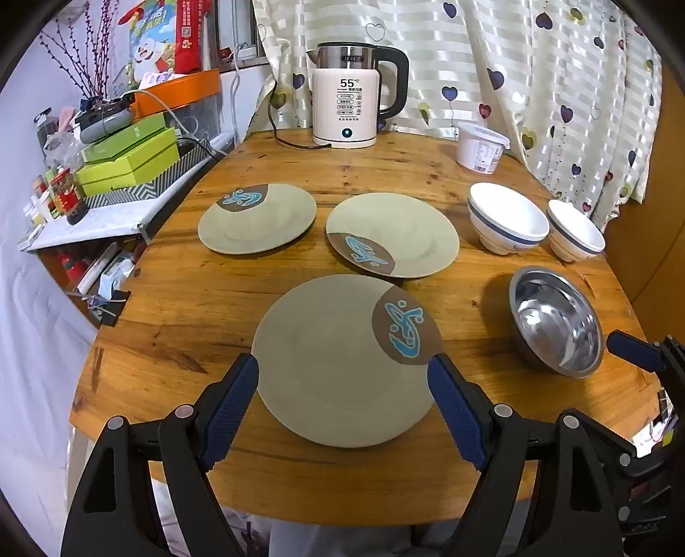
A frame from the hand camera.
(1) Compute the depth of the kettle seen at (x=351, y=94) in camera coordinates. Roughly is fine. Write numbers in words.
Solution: Four hundred eleven millimetres
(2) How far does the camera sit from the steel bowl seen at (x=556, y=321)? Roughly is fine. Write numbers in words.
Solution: Two hundred fifteen millimetres
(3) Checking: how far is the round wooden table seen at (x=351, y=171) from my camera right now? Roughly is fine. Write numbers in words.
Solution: Four hundred twenty-two millimetres
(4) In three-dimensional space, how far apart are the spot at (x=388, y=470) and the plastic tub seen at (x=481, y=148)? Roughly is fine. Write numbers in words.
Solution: Five hundred thirty-six millimetres
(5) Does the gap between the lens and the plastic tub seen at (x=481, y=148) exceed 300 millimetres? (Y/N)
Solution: Y
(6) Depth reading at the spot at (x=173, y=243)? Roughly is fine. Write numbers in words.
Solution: Two hundred ninety-nine millimetres
